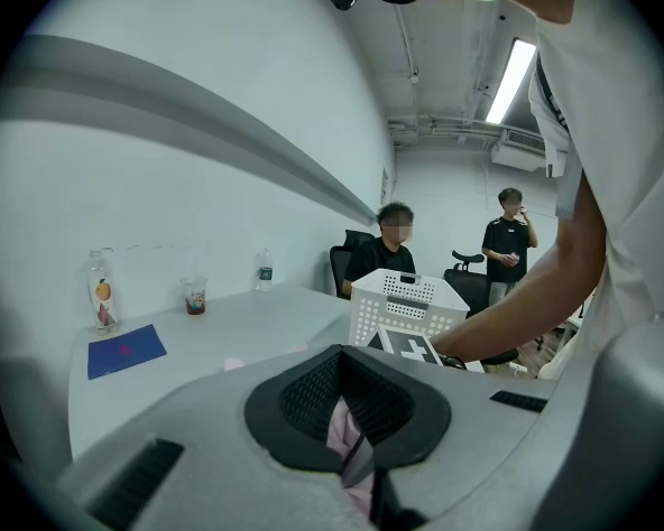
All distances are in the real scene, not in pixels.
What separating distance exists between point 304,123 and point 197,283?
33.81 inches

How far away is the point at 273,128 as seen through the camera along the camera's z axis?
551 millimetres

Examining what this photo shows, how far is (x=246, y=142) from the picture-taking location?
0.609 m

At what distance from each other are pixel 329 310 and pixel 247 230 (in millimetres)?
526

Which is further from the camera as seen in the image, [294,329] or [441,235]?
[441,235]

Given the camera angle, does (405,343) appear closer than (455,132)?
Yes

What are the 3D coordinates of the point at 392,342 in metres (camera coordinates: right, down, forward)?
(0.054, 0.070, 0.141)

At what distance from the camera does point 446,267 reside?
8.235ft

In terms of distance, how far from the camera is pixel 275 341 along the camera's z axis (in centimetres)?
46.2

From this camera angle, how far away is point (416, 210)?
2.675m

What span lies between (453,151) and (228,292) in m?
3.688

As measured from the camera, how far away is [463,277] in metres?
1.424

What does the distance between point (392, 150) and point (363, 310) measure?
301.8 centimetres

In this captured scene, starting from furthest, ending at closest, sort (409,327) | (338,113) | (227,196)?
(338,113)
(227,196)
(409,327)

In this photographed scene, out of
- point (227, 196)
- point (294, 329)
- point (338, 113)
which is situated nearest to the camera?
point (294, 329)

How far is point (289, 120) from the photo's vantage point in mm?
615

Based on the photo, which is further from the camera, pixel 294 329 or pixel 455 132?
pixel 455 132

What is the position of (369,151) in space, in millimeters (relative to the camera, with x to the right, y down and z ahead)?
(386, -1203, 1564)

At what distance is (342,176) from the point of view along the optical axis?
3.749 ft

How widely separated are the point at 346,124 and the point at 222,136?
3.080ft

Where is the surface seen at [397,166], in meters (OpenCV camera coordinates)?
(1.193, -1.837, 2.732)

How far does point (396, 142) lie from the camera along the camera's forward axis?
248.8cm

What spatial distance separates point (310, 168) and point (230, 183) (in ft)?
1.607
